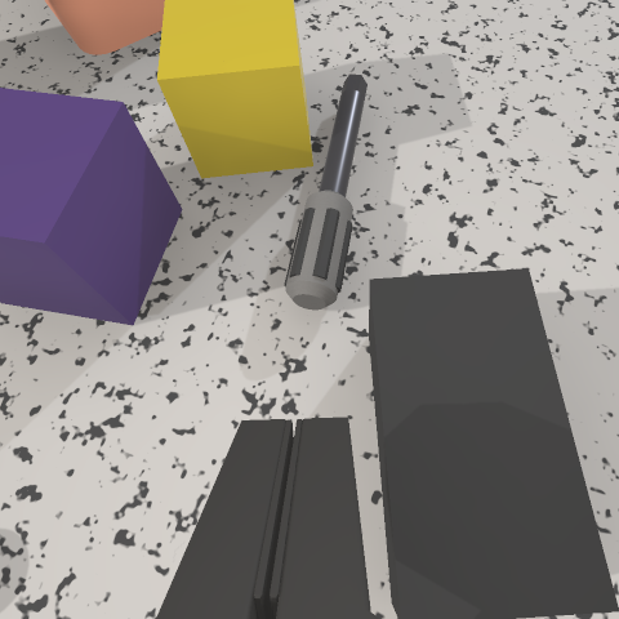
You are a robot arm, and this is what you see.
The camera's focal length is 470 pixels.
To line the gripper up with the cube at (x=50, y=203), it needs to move 6 centimetres left.
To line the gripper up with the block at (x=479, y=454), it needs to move 4 centimetres right.
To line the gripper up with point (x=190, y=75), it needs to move 4 centimetres left.
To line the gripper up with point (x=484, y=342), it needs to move 4 centimetres right.
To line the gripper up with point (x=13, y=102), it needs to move 9 centimetres left.
